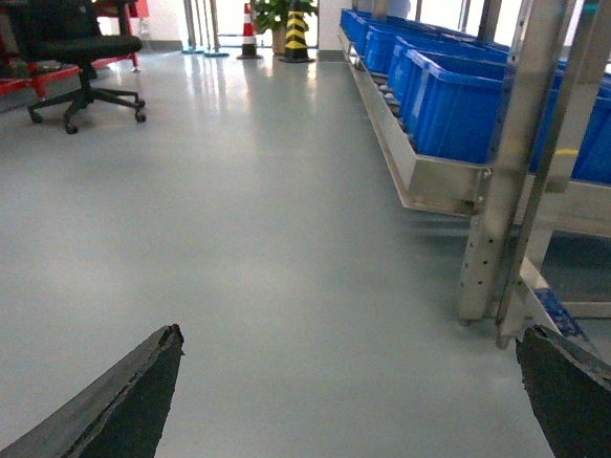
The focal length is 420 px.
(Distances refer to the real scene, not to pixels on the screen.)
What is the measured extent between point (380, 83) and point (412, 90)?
1.669ft

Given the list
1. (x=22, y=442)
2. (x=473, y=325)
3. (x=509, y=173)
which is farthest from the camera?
(x=473, y=325)

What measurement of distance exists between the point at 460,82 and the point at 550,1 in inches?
7.18

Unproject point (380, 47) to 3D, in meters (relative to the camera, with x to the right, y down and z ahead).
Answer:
(0.284, -0.684, 1.600)

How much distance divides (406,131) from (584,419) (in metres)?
0.98

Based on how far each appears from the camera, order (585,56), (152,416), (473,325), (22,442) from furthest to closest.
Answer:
(473,325)
(585,56)
(152,416)
(22,442)

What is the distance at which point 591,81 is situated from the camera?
0.61m

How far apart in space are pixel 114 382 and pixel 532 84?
753 mm

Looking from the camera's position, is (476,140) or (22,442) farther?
(476,140)

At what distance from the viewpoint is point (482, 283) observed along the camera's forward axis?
2.810ft

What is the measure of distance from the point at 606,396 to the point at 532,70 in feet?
2.34

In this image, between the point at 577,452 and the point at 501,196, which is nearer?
the point at 577,452

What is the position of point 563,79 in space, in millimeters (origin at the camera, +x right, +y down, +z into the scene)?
(409, -238, 667)

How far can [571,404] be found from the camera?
8.2cm

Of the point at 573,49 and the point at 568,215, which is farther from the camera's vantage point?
the point at 568,215

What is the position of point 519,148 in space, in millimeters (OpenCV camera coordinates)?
(363, -137, 713)

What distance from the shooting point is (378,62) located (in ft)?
5.34

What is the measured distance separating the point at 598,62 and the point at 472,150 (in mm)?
265

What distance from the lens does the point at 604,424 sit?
0.243ft

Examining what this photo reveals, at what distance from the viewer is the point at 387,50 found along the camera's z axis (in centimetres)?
160.0

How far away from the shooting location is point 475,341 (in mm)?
888

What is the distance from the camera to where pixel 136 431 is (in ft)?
0.26

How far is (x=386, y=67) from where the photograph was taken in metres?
1.63
